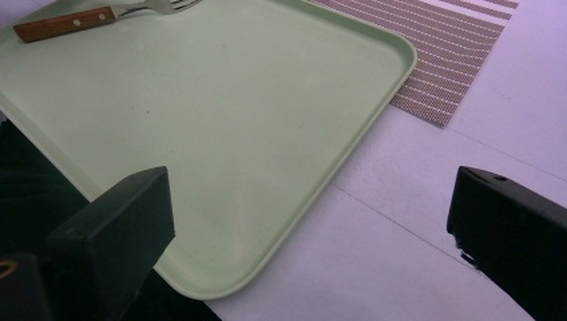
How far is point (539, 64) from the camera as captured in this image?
24.9 centimetres

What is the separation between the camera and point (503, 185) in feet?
0.262

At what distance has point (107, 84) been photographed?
269mm

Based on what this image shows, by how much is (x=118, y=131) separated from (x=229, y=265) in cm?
14.9

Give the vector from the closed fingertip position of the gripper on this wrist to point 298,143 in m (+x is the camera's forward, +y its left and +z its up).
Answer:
(0.107, -0.003, 0.019)

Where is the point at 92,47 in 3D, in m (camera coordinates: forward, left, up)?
(0.301, 0.198, 0.118)

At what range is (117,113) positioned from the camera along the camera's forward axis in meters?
0.249

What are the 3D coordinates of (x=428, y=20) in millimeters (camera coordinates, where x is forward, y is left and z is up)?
(290, -146, 140)

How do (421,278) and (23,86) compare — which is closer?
(421,278)

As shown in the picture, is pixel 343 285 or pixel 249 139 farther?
pixel 249 139

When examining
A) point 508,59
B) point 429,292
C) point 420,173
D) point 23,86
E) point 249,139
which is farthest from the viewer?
point 23,86

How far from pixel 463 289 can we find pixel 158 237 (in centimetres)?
16.7

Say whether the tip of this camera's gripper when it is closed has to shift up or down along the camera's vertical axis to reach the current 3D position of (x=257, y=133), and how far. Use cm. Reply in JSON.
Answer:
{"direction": "up", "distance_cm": 2.8}

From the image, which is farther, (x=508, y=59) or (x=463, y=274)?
(x=508, y=59)

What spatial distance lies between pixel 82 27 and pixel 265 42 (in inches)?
8.18

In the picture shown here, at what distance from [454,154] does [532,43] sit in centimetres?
15.6

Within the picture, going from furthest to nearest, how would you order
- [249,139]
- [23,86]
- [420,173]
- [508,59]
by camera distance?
[23,86] → [508,59] → [249,139] → [420,173]

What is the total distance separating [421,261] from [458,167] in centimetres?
7.5

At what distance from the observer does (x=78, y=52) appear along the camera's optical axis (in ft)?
0.978

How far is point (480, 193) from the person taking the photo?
0.082m

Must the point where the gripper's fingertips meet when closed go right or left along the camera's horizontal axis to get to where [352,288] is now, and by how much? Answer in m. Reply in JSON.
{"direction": "right", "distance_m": 0.031}

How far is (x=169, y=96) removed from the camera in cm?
25.5

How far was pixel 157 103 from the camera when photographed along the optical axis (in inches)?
9.92

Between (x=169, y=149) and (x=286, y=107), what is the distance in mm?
99

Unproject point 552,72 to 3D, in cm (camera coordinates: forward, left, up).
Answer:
(24.3, -22.7, 7.3)

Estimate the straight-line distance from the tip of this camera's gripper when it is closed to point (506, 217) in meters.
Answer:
0.062

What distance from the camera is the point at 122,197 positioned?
2.84 inches
